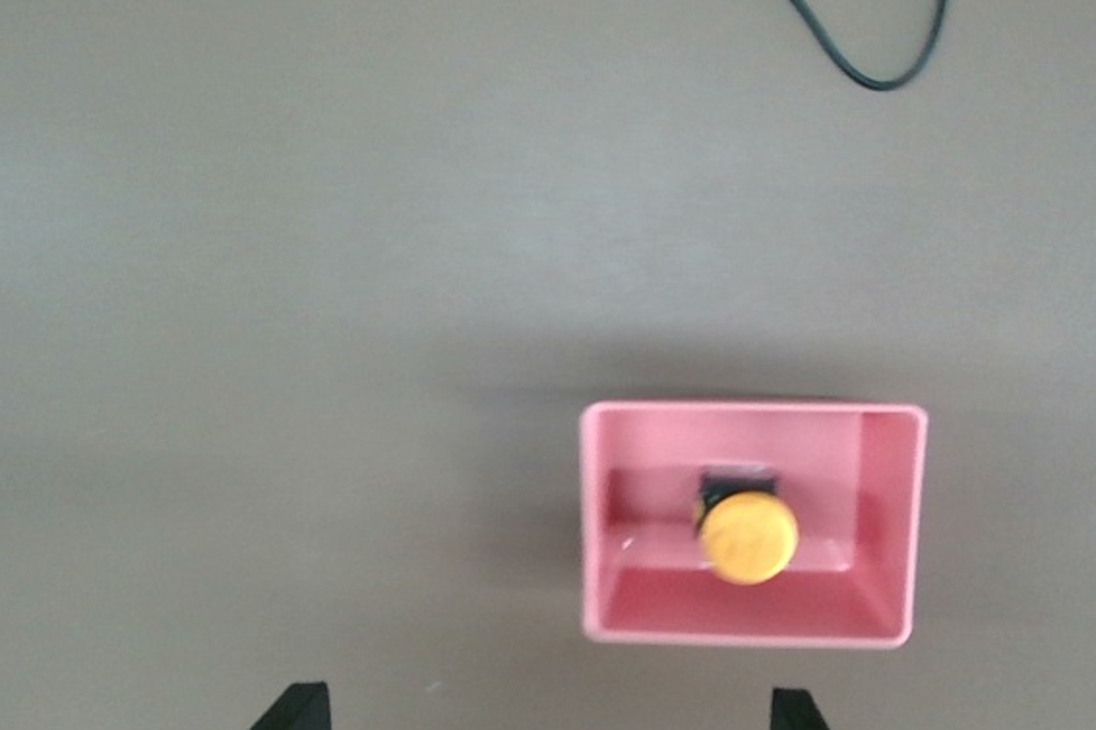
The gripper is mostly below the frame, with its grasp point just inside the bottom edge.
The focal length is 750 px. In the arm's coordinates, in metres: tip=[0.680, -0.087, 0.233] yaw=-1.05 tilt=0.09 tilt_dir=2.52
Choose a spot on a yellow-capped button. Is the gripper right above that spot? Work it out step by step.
Yellow-capped button: at (748, 537)
Where the gripper would land: (617, 480)
Error right in the picture: about 0.059 m
Error up in the picture: about -0.007 m
Picture right, in the arm's axes = (cos(yaw), sin(yaw)) = (cos(-1.05), sin(-1.05)) = (0.498, -0.867)
Picture up, in the arm's axes = (-sin(yaw), cos(yaw)) = (0.867, 0.498)
Move = error right * picture right + error up * picture up = 0.059 * (0.498, -0.867) + (-0.007) * (0.867, 0.498) = (0.023, -0.055) m
New position = tip + move = (0.680, -0.087) + (0.023, -0.055) = (0.703, -0.142) m
Distance to move = sqrt(0.023^2 + (-0.055)^2) = 0.060 m
Lined up (within 0.02 m)? 0.060 >= 0.02, so no
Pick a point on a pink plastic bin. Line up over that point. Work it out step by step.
Pink plastic bin: at (622, 607)
Where the gripper would land: (617, 480)
Error right in the picture: about 0.004 m
Error up in the picture: about -0.054 m
Picture right, in the arm's axes = (cos(yaw), sin(yaw)) = (cos(-1.05), sin(-1.05)) = (0.498, -0.867)
Picture up, in the arm's axes = (-sin(yaw), cos(yaw)) = (0.867, 0.498)
Move = error right * picture right + error up * picture up = 0.004 * (0.498, -0.867) + (-0.054) * (0.867, 0.498) = (-0.045, -0.030) m
New position = tip + move = (0.680, -0.087) + (-0.045, -0.030) = (0.635, -0.117) m
Distance to move = sqrt((-0.045)^2 + (-0.030)^2) = 0.054 m
Lined up already (within 0.02 m)? 0.054 >= 0.02, so no
